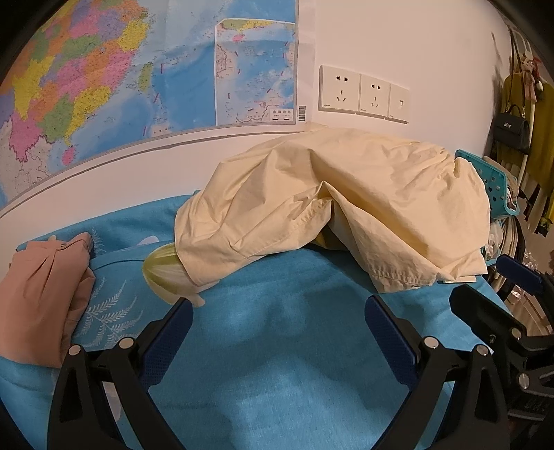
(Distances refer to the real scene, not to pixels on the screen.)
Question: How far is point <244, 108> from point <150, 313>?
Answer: 345 millimetres

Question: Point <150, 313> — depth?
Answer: 224 millimetres

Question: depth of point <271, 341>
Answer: 209 millimetres

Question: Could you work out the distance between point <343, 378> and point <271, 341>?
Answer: 87 millimetres

